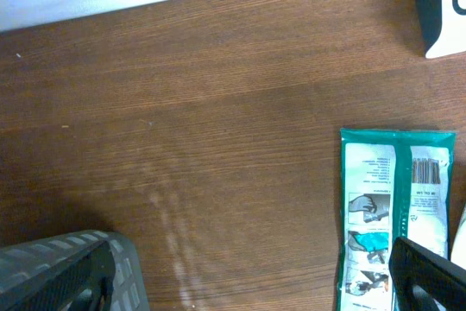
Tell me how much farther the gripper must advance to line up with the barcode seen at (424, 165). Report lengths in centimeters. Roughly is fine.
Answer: about 23 centimeters
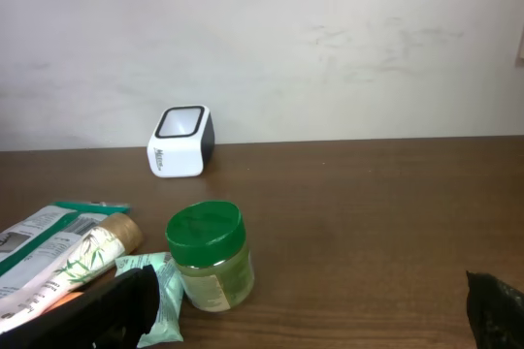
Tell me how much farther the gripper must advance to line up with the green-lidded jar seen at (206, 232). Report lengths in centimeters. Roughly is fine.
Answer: about 15 centimeters
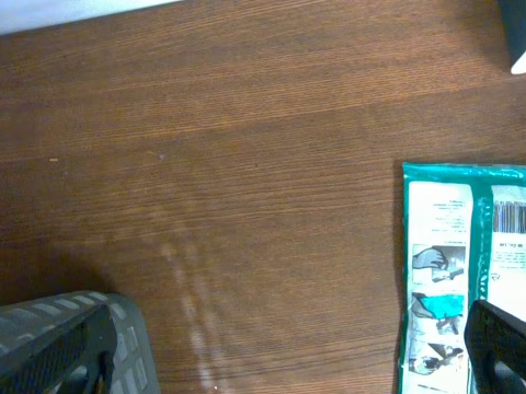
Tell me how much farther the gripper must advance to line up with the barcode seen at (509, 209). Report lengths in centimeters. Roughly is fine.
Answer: about 23 centimeters
